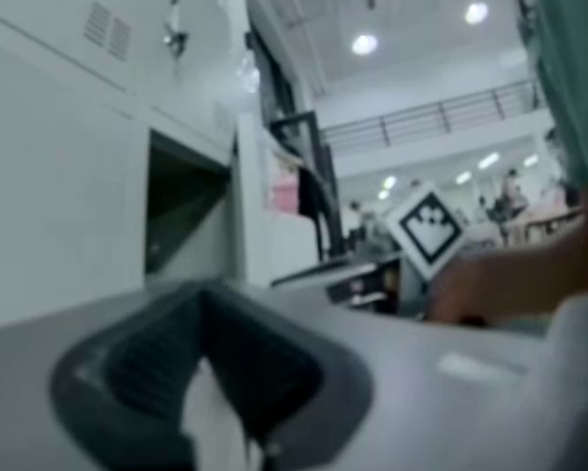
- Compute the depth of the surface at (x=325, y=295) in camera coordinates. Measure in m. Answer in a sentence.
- The surface at (x=325, y=295) appears at a camera distance of 0.266 metres.
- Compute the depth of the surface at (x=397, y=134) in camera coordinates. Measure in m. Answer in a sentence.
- The surface at (x=397, y=134) appears at a camera distance of 6.521 metres.
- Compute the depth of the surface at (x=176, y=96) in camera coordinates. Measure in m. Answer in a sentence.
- The surface at (x=176, y=96) appears at a camera distance of 0.330 metres.
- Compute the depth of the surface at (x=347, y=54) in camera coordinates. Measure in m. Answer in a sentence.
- The surface at (x=347, y=54) appears at a camera distance of 5.757 metres.
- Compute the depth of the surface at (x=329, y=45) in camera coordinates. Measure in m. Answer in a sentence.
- The surface at (x=329, y=45) appears at a camera distance of 5.289 metres.
